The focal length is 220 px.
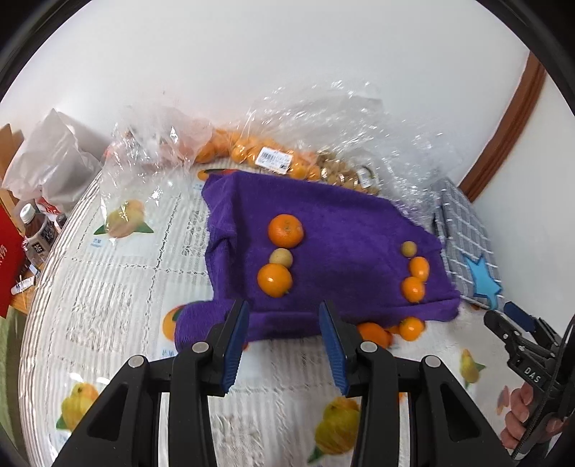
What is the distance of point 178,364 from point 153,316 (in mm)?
146

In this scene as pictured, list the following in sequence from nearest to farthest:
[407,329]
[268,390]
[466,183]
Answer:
1. [268,390]
2. [407,329]
3. [466,183]

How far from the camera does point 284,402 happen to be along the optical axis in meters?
0.163

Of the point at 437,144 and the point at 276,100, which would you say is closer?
the point at 437,144

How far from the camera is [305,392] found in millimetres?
173

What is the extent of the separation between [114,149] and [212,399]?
33.2cm

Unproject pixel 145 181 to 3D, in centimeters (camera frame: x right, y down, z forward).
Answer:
(-18.8, -9.3, 24.9)

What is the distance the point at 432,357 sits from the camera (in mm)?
64

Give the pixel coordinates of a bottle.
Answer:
(37, 234)

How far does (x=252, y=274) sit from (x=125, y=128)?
0.984ft

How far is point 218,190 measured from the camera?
0.279 m

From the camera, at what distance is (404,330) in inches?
8.69

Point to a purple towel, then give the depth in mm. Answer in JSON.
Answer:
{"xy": [341, 223], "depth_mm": 330}

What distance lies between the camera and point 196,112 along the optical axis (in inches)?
14.03

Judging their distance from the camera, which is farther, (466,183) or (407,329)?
(466,183)

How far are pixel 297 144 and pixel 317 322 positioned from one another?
0.319 metres

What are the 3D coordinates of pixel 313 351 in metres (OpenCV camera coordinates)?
(0.029, 0.101, 0.203)

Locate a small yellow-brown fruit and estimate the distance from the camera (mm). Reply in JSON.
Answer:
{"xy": [281, 257], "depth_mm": 235}

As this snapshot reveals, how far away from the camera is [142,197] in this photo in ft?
0.822

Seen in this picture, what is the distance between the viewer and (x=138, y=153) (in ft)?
0.795
